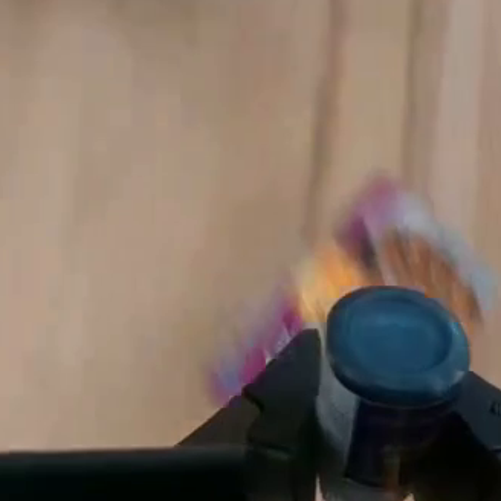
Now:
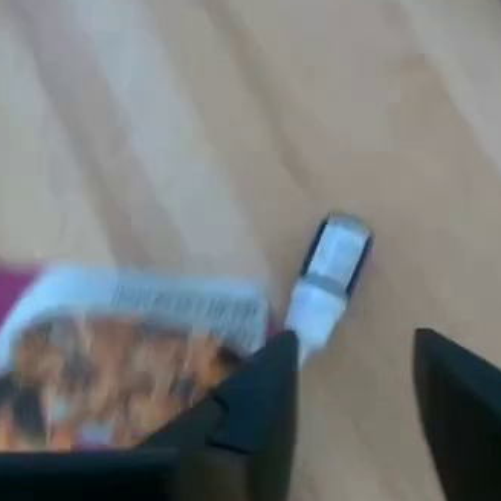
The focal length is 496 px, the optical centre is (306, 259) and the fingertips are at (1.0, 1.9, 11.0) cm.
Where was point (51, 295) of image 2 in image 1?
[406, 217]
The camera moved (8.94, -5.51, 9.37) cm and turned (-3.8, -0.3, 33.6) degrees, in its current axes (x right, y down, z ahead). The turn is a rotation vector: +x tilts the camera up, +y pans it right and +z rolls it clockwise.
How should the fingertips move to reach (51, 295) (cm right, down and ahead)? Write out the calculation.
Match in image 1: (406, 217)
Lens distortion: small
Corrected for the turn = (406, 217) rotated by (3.8, 0.3, -33.6) degrees = (360, 136)
Parallax in x = 360 - 51 = 309 px
Pixels from centre = 360 - 306 = 54 px
Depth = (focal length * move right - pixels from centre * move ahead) / parallax = (496 * 8.94 - 54 * 9.37) / 309 = (4434.24 - 505.98) / 309 = 3928.26 / 309 = 12.7 cm
Right of the camera = (x - centre x) * depth / focal length = (51 - 306) * 12.7 / 496 = -6.5 cm
Down from the camera = (y - centre y) * depth / focal length = (295 - 259) * 12.7 / 496 = 0.9 cm
Offset = (right, down, depth) - fingertips = (-6.5, 0.9, 12.7) - (1.0, 1.9, 11.0) = (-7.5, -1.0, 1.7) cm
Between the fingers? no
